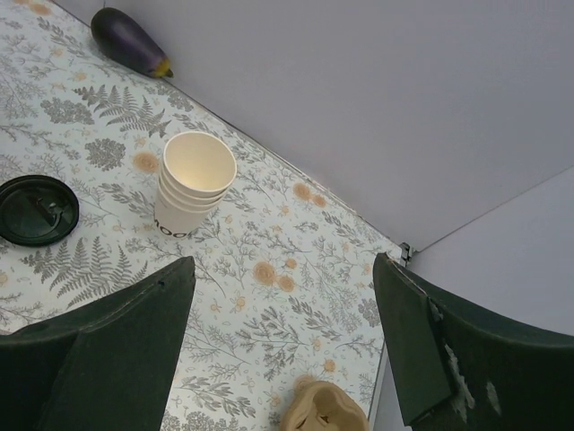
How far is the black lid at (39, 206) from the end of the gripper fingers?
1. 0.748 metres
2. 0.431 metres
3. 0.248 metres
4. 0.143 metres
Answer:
2
